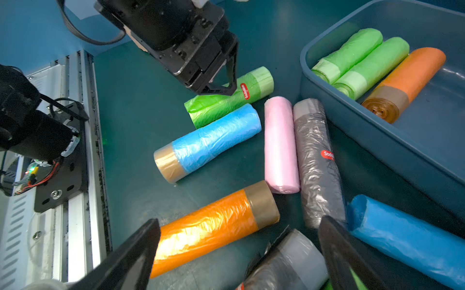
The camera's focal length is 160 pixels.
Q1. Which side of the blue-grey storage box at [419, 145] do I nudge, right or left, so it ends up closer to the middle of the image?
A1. right

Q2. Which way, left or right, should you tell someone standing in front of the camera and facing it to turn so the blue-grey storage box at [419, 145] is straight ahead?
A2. left

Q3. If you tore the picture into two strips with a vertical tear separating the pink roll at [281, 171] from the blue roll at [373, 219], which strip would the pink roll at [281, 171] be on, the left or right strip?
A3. left

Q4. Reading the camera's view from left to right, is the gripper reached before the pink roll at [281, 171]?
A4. yes

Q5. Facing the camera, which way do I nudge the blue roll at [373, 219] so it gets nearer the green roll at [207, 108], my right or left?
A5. right

